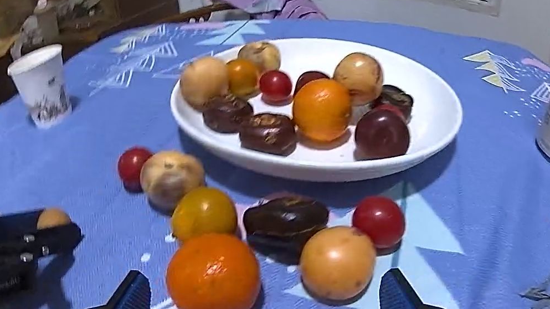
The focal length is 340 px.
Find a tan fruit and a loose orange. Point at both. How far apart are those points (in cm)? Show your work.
Tan fruit: pixel (338, 263), depth ~ 15.8 cm
Loose orange: pixel (213, 278), depth ~ 14.4 cm
Gap in the image plane ~ 5.8 cm
Depth gap = 15.8 - 14.4 = 1.4 cm
Distance = sqrt(gap in the image plane**2 + depth gap**2) = sqrt(5.8**2 + 1.4**2) = 6.0 cm
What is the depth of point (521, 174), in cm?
23.2
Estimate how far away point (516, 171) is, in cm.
23.6
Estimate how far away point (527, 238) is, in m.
0.181
